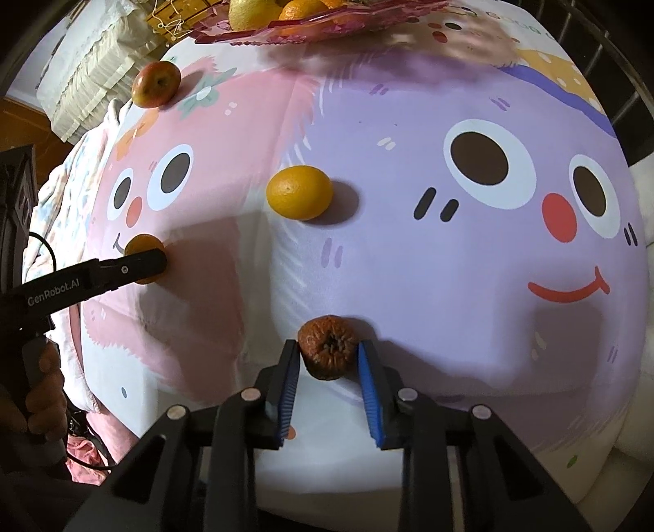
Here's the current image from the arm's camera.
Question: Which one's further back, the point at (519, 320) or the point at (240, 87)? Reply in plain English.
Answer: The farther one is the point at (240, 87).

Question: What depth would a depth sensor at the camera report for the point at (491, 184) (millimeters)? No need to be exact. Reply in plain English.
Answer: Around 120 millimetres.

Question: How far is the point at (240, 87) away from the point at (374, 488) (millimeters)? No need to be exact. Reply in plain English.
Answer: Around 350 millimetres, point to point.

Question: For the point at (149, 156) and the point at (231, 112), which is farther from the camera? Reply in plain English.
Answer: the point at (149, 156)

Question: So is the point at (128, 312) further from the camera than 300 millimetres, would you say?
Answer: No

